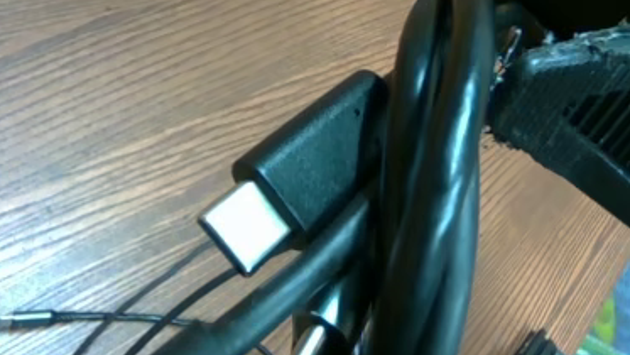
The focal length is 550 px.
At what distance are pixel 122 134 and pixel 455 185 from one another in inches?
17.03

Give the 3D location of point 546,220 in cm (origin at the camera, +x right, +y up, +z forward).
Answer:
(29.2, -5.5, 66.7)

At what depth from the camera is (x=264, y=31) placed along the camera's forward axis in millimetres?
580

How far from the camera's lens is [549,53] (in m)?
0.092

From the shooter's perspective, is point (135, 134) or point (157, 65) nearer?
point (135, 134)

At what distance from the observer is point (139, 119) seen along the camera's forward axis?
48.1cm

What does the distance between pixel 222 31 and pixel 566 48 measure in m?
0.498

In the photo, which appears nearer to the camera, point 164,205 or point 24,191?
point 24,191

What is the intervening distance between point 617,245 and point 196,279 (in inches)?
22.60

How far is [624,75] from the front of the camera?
0.314ft

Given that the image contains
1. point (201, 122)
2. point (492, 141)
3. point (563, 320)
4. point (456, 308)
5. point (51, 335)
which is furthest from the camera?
point (492, 141)

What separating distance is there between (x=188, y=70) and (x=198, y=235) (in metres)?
0.159

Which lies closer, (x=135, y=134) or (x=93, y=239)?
(x=93, y=239)

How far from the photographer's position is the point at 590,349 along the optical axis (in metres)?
1.056

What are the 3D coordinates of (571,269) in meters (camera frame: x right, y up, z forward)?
(0.318, -0.115, 0.653)

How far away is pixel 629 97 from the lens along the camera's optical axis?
10.3 centimetres

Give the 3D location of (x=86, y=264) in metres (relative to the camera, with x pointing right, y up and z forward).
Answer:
(-0.160, -0.061, 0.420)

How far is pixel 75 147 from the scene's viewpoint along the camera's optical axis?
0.449 meters

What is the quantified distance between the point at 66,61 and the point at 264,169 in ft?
1.456

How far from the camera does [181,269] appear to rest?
44.8 cm

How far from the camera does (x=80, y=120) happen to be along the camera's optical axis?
18.03 inches

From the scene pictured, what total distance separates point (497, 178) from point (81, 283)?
0.461 meters

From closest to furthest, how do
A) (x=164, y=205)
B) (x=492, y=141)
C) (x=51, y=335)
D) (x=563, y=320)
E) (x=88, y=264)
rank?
(x=51, y=335) → (x=88, y=264) → (x=164, y=205) → (x=563, y=320) → (x=492, y=141)
